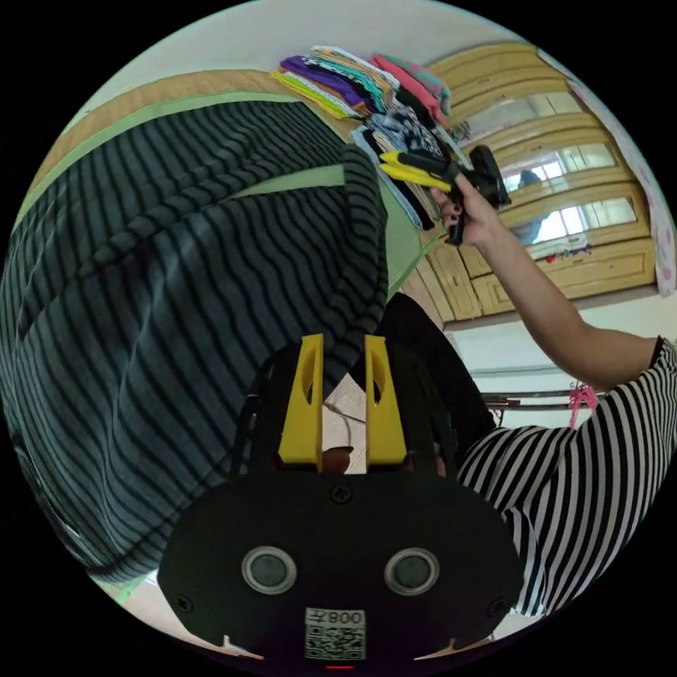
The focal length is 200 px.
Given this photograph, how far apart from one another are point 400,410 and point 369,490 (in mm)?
37

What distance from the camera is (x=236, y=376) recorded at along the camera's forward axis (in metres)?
0.177

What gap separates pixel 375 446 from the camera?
0.214 feet

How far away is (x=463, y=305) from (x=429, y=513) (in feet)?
5.977

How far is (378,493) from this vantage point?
0.046 metres

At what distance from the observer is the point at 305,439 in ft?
0.221

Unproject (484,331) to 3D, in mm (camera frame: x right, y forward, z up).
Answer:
(1210, 1412, 110)

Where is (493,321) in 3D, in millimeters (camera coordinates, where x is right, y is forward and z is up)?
(1253, 1336, 188)

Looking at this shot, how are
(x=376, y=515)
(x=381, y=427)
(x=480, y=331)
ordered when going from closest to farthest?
(x=376, y=515)
(x=381, y=427)
(x=480, y=331)

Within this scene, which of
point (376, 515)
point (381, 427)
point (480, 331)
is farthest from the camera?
point (480, 331)

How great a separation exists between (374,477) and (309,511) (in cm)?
2.1

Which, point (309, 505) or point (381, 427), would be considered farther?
point (381, 427)

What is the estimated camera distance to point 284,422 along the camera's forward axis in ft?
0.240

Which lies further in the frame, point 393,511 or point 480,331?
point 480,331

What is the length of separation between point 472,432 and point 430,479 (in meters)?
0.323

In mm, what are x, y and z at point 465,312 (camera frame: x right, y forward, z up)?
(1085, 1516, 280)

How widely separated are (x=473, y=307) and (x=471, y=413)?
1.511 meters

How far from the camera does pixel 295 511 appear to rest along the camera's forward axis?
1.65 inches

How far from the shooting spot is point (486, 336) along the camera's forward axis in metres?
1.424

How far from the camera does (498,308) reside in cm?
130.2

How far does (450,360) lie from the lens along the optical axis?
333 millimetres

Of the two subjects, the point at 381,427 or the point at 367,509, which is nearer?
the point at 367,509

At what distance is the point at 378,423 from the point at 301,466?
0.033 m
